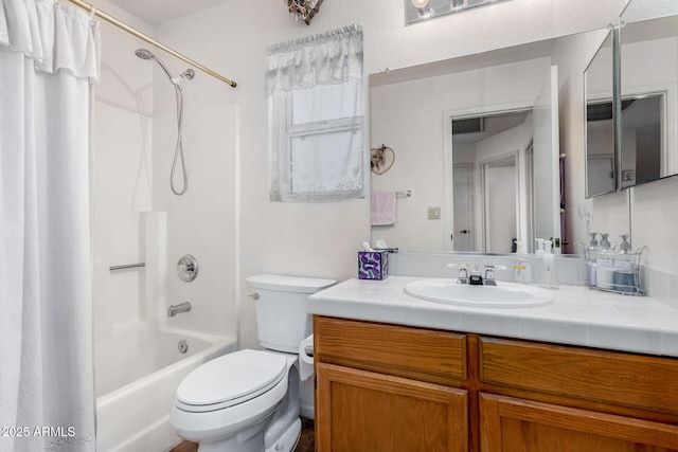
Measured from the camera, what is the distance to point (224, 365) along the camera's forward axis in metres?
1.49

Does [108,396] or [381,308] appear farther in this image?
[108,396]

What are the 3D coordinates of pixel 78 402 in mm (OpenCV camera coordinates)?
(-953, 648, 1193)

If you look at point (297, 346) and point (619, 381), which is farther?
point (297, 346)

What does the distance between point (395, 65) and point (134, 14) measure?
73.3 inches

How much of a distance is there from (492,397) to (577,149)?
3.44 ft

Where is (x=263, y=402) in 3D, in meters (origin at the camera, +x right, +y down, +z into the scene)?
(-0.30, 0.70, 1.30)

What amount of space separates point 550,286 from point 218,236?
5.86 feet

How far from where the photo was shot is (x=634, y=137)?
109 centimetres

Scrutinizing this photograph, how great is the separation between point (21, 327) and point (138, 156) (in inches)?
58.2

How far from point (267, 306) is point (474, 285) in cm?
102

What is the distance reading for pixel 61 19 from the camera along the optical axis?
3.97 feet

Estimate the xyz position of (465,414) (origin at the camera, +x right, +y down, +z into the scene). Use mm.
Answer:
(379, 565, 976)

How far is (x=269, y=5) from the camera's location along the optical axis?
1938 mm

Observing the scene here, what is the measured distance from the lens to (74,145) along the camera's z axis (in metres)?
1.21

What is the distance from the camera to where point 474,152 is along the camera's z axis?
4.93 ft

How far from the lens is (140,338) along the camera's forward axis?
2.12 m

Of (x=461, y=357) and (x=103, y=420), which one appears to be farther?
(x=103, y=420)

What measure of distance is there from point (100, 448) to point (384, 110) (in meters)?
1.97

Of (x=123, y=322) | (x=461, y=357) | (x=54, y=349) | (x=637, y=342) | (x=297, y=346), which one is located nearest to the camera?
(x=637, y=342)

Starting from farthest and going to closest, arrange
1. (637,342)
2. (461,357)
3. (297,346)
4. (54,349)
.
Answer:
(297,346), (54,349), (461,357), (637,342)

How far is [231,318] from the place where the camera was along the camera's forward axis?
204cm

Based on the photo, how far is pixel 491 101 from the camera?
1484 millimetres
